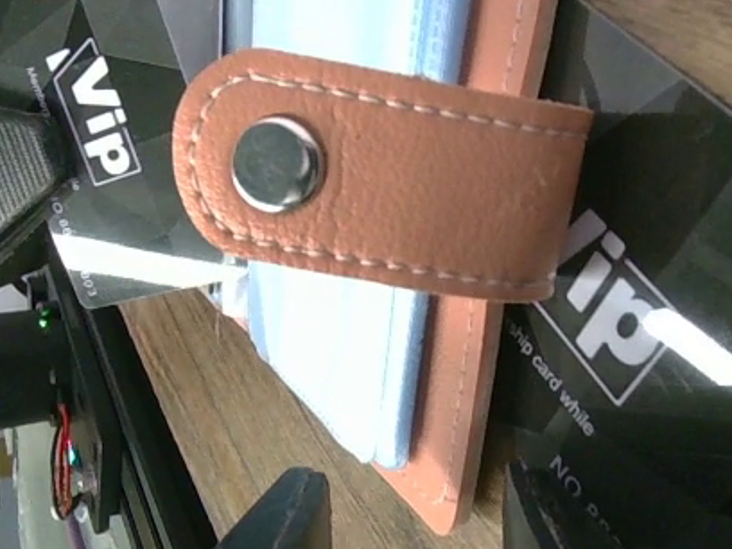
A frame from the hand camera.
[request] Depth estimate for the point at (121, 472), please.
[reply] 33.1 centimeters.
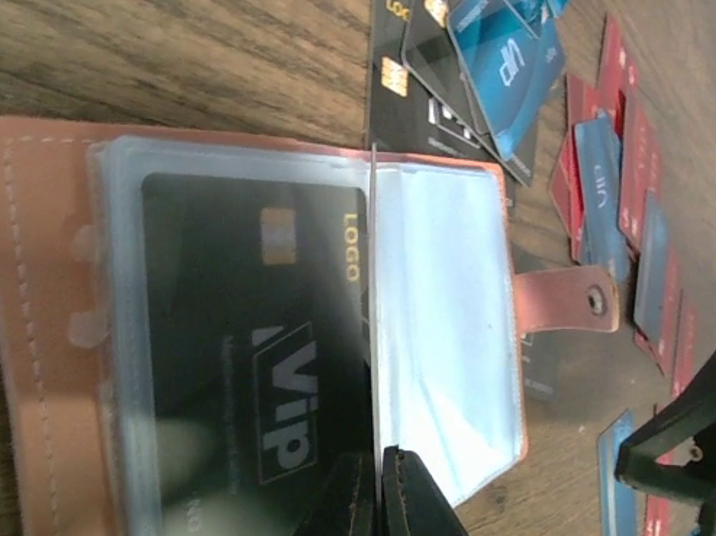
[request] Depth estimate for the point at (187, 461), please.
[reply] 9.7 centimeters.
